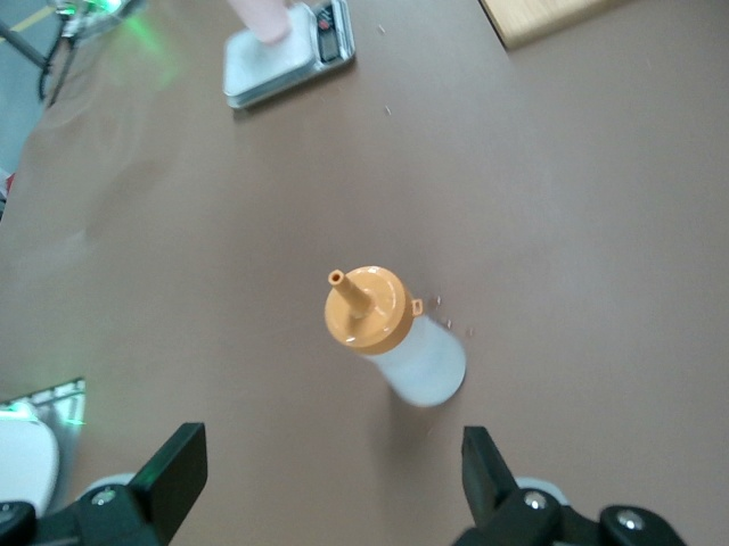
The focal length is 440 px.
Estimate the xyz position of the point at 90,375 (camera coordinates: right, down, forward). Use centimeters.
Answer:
(-35.0, 12.8, 55.3)

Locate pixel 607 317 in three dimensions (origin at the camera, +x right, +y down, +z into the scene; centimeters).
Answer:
(19.9, 3.6, 36.3)

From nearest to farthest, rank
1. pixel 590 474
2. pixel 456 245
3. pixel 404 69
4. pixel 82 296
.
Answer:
pixel 590 474, pixel 456 245, pixel 404 69, pixel 82 296

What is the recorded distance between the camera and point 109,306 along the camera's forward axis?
0.594 m

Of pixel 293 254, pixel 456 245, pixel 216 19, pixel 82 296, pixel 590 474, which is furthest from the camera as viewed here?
pixel 216 19

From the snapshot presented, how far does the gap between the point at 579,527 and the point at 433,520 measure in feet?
0.924

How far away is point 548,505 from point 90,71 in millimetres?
1151

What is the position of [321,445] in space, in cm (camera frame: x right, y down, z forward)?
(-4.2, 15.8, 40.6)

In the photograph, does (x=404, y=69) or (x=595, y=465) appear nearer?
(x=595, y=465)

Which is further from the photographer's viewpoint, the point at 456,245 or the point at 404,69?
the point at 404,69

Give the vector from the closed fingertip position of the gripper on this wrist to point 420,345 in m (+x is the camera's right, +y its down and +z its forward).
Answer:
(0.047, -0.012, 0.136)

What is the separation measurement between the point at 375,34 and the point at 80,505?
26.42 inches

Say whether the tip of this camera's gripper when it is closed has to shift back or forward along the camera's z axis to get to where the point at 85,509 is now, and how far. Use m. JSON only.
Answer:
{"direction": "back", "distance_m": 0.063}

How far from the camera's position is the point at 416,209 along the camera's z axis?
47.9cm

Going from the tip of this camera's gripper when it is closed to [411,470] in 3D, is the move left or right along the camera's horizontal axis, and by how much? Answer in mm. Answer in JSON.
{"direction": "right", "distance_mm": 48}

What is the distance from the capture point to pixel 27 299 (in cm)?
66.8

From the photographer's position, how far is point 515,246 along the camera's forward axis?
42.0 cm

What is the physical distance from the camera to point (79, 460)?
0.503m

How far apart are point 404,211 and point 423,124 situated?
121 millimetres

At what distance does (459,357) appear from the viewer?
37.7 cm

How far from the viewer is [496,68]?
1.716 ft

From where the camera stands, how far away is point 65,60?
995 millimetres

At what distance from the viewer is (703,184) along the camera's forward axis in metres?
0.380

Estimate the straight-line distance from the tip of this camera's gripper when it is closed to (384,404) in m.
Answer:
0.246

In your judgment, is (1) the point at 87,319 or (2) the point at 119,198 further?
(2) the point at 119,198

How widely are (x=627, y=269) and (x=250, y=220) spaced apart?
16.68 inches

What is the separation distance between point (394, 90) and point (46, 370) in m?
0.596
